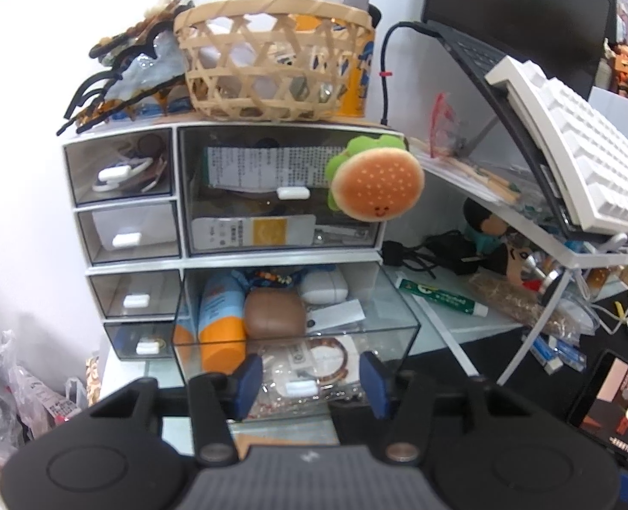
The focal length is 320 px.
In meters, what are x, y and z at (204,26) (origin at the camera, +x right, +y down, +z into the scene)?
(-0.054, -0.117, 0.122)

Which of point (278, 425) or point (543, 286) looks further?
point (278, 425)

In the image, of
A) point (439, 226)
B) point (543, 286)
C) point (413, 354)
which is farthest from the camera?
point (439, 226)

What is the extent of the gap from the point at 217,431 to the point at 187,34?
180 millimetres

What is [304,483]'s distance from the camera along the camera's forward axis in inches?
1.79

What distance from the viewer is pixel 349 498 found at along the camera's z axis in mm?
42

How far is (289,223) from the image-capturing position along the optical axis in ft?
0.703

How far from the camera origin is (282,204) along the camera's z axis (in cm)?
20.9

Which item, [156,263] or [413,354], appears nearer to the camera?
[156,263]

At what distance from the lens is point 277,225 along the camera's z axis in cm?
21.2

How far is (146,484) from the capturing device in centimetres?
4.0

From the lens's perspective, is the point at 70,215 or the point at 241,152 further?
the point at 70,215

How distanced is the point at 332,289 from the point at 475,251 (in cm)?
27.9

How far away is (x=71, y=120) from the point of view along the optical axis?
0.191 metres

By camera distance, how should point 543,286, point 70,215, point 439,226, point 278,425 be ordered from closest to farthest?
point 543,286 < point 278,425 < point 70,215 < point 439,226

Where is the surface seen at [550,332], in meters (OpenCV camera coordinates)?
(0.282, 0.085, 0.290)

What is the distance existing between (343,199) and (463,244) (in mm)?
322

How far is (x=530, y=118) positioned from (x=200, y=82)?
0.683 feet

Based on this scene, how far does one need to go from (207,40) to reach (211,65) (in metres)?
0.015

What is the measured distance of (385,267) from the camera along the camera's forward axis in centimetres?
38.7

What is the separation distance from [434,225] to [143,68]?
41.4 centimetres

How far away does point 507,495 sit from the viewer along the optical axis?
0.037 meters

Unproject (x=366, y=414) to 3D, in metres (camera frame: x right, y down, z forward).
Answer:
(0.040, 0.119, 0.213)
